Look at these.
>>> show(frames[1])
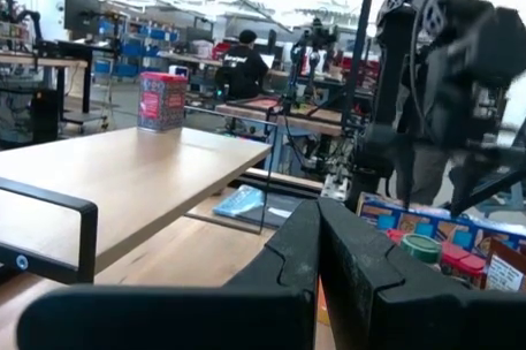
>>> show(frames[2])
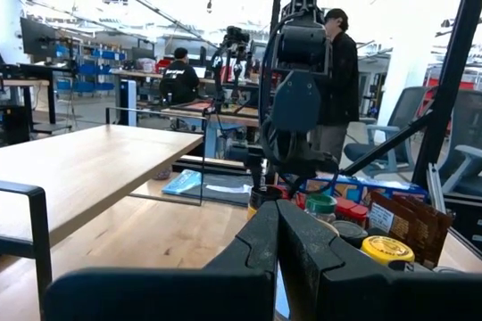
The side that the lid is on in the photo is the right.
